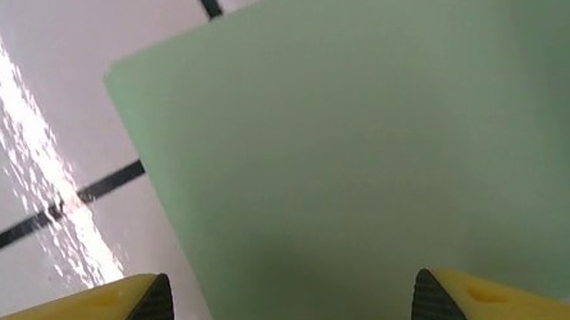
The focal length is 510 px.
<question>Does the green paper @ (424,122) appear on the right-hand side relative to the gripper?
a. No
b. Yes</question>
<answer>b.</answer>
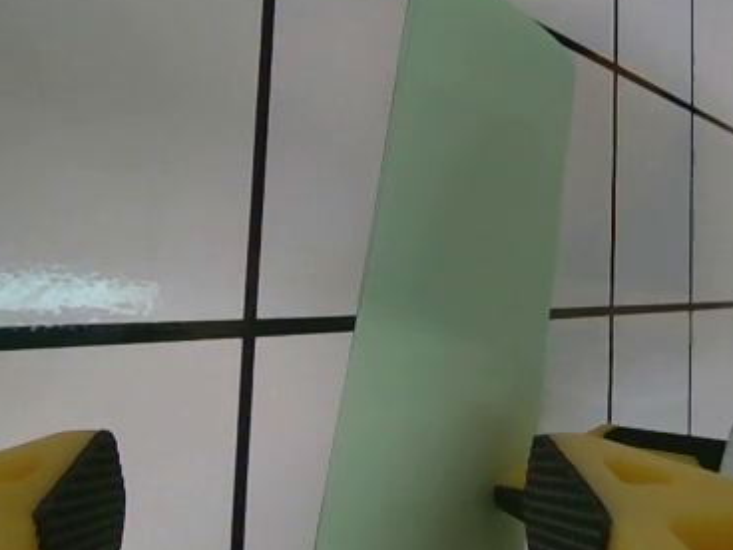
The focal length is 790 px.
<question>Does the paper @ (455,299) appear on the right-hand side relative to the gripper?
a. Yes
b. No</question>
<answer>a.</answer>
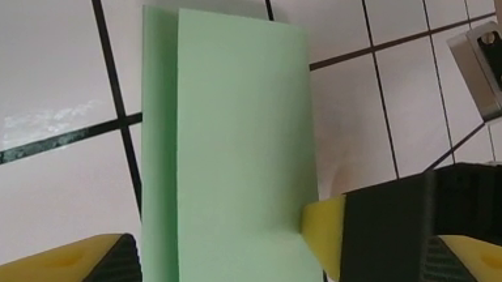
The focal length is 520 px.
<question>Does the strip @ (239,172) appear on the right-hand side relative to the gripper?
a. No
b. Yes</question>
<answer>a.</answer>
